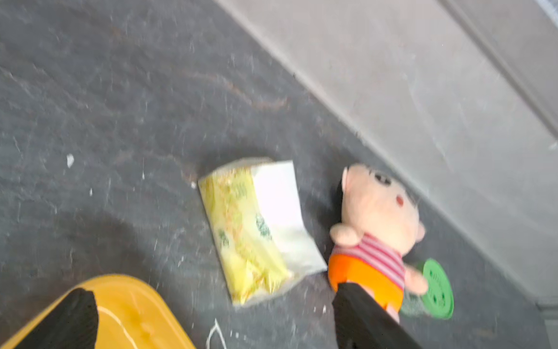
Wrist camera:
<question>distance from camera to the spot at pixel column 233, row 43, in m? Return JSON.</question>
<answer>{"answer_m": 0.464}</answer>
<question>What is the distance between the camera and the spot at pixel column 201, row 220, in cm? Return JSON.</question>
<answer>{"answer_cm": 34.7}</answer>
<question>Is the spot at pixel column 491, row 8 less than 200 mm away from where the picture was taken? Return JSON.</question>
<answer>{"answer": false}</answer>
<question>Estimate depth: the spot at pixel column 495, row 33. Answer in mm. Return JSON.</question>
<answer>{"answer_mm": 474}</answer>
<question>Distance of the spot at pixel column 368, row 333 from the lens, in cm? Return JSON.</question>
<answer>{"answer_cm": 8.8}</answer>
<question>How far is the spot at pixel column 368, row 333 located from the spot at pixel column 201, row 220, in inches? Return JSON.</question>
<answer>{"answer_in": 11.0}</answer>
